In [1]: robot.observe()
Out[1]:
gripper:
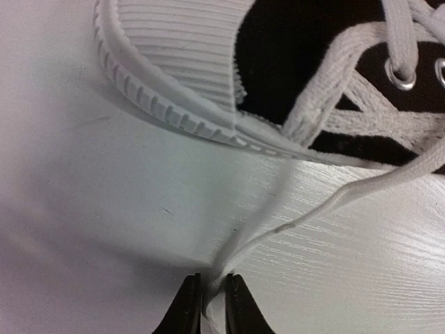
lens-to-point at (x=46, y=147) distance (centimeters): 8.8
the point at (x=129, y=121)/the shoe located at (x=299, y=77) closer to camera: shoe located at (x=299, y=77)
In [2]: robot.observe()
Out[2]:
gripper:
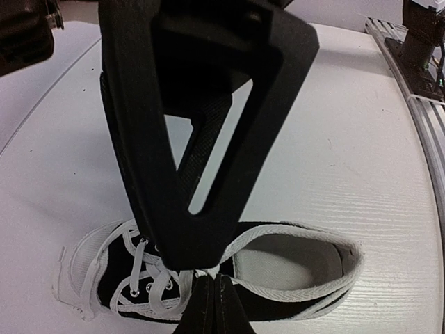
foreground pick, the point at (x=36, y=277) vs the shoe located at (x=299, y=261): shoe located at (x=299, y=261)
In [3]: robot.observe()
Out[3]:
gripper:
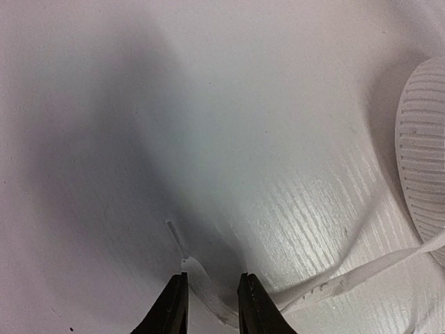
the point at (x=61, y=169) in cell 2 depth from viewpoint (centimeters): 28.8
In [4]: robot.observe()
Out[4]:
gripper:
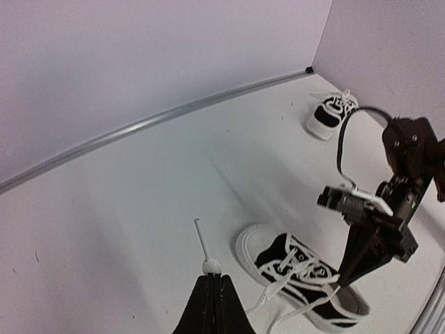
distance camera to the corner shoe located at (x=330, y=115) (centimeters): 50.9
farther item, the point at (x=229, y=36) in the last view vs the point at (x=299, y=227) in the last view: point at (x=229, y=36) in the last view
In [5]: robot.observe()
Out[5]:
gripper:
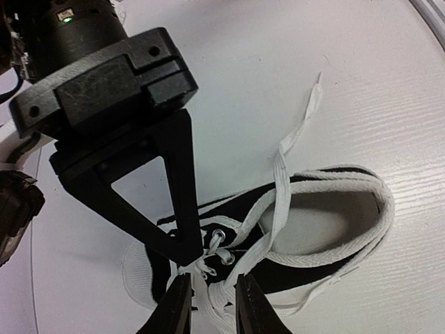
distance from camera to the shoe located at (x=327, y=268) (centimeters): 11.2
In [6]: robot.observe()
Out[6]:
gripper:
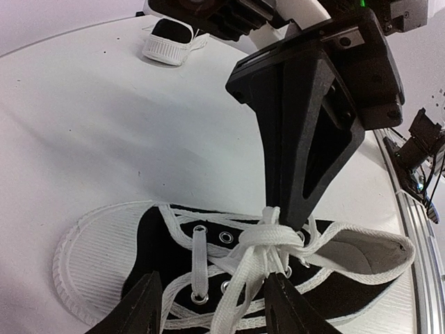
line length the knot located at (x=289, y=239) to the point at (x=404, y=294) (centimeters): 27.1
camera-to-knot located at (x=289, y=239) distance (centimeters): 9.3
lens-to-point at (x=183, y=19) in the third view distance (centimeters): 9.6
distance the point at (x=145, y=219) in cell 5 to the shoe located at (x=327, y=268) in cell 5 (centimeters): 10.0
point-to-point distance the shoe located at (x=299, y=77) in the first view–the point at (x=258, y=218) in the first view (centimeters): 6.1
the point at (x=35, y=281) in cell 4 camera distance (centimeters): 29.7
